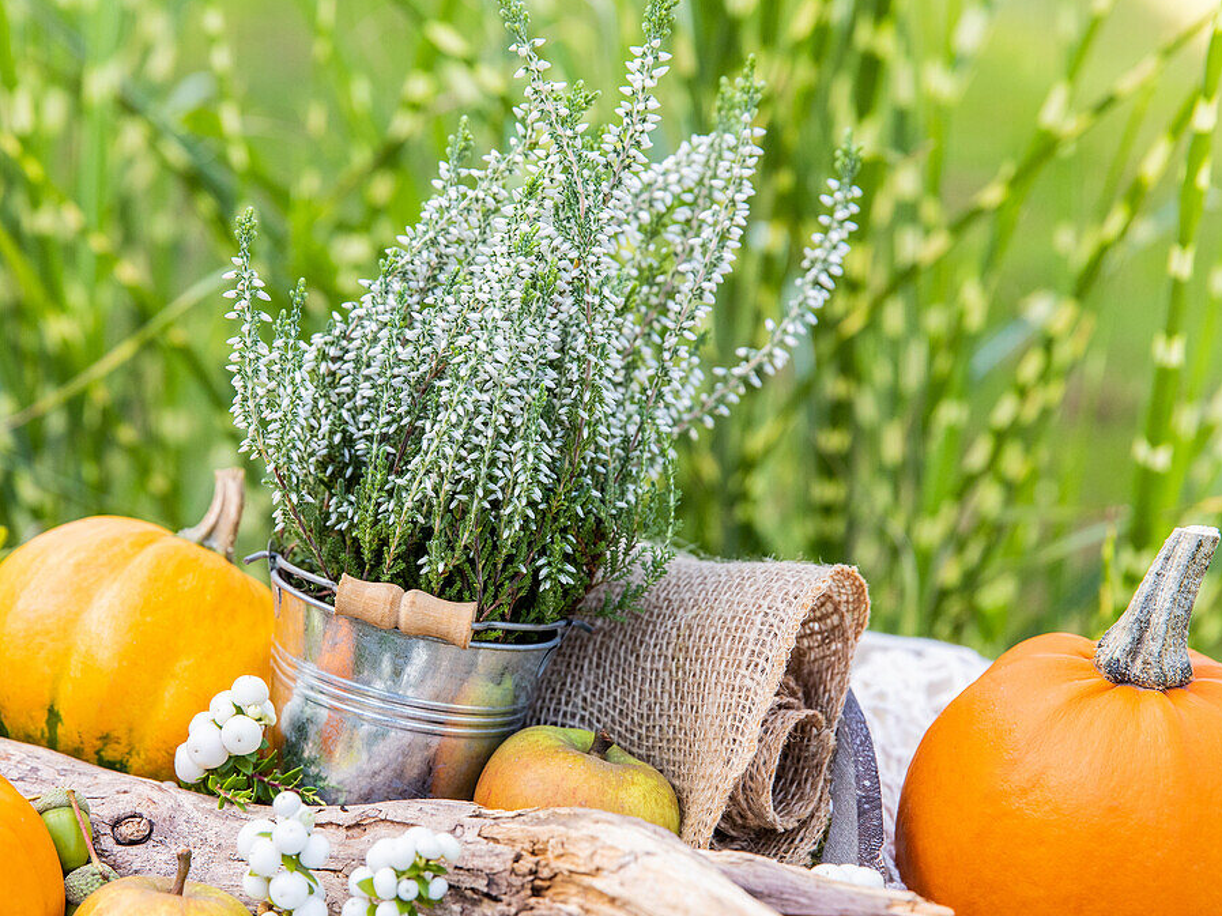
Query: With the gripper opened to 200 millimeters, will the burlap fabric roll fit between the fingers? Return a boolean.
Result: true
Query: Length of the red apple near (574, 777) (longest side)? Answer in mm.
Result: approx. 66 millimeters
Query: The galvanized metal bucket near (392, 696) to the orange pumpkin near (114, 634), how far? Answer in mm.
Result: approx. 117 millimeters
Query: Give me the depth of the red apple near (574, 777). Answer in mm.
Result: approx. 516 millimeters
